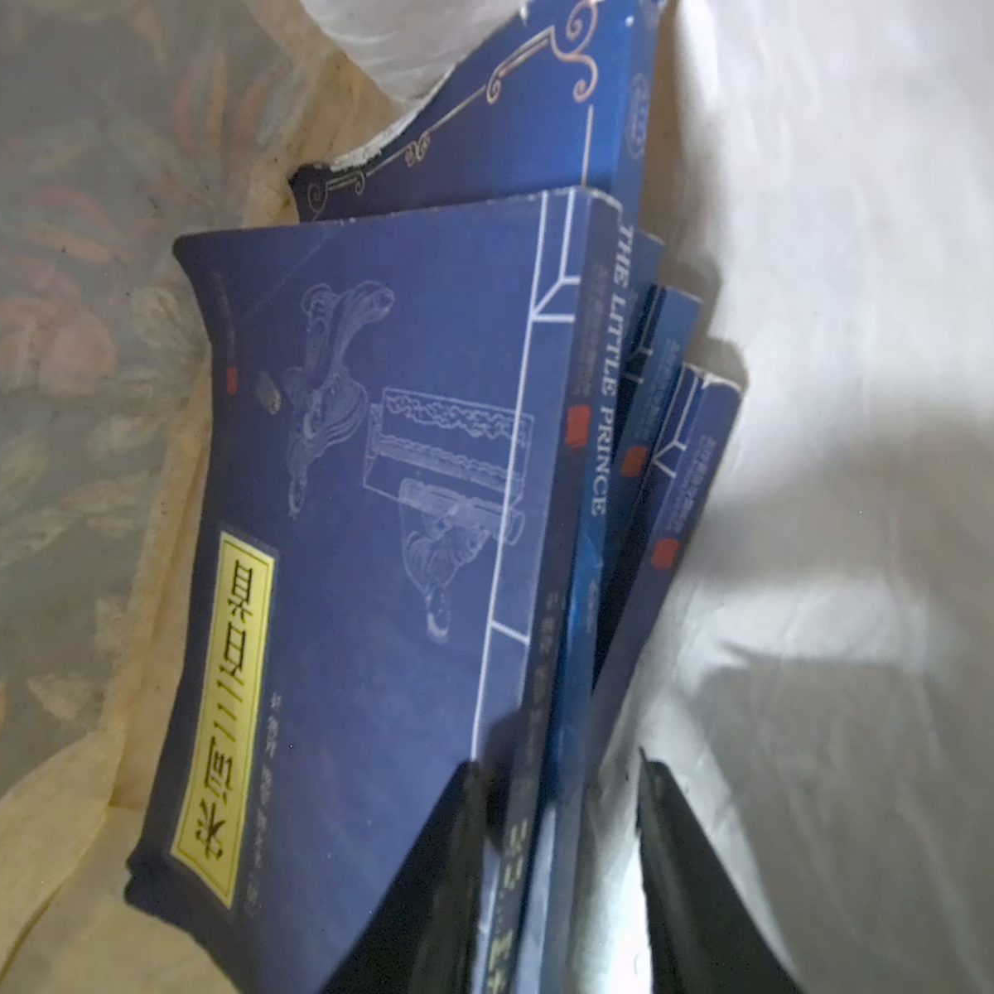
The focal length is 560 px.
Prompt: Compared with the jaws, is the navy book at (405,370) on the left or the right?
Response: Pretty sure it's left.

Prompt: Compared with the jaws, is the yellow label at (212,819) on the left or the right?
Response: Pretty sure it's left.

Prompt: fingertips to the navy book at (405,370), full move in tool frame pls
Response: The gripper should go 3.4 centimeters left, 5.7 centimeters up and 4.8 centimeters forward.

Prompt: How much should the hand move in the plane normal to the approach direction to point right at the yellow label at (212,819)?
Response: You'd move 9.5 centimeters left and 5.2 centimeters down.

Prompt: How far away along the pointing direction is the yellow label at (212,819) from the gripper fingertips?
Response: Something like 3.2 centimeters.

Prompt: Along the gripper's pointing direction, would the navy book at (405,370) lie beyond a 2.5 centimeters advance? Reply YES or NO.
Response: YES.

